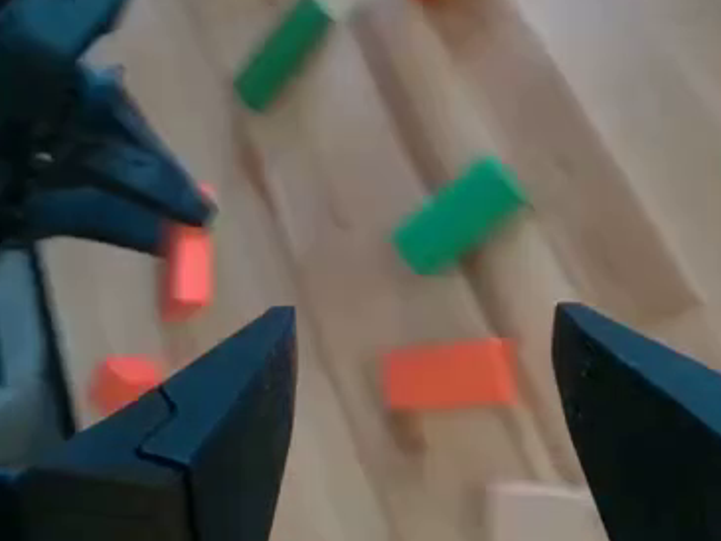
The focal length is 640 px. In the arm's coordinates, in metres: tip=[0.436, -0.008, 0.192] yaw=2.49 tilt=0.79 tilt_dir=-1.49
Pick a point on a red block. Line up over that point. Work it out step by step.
Red block: pixel (453, 376)
Spot straight below the gripper: (657, 343)
Gap right in the picture ≈ -0.087 m
Gap up in the picture ≈ -0.014 m
Picture right, in the arm's axes = (cos(yaw), sin(yaw)) = (cos(2.49), sin(2.49)) = (-0.795, 0.606)
Picture up, in the arm's axes = (-sin(yaw), cos(yaw)) = (-0.606, -0.795)
Move = gap right * picture right + gap up * picture up = -0.087 * (-0.795, 0.606) + (-0.014) * (-0.606, -0.795) = (0.078, -0.042) m
New position = tip + move = (0.436, -0.008) + (0.078, -0.042) = (0.514, -0.050) m
Distance to move = sqrt(0.078^2 + (-0.042)^2) = 0.089 m
Already lined up (within 0.02 m)? 0.089 >= 0.02, so no
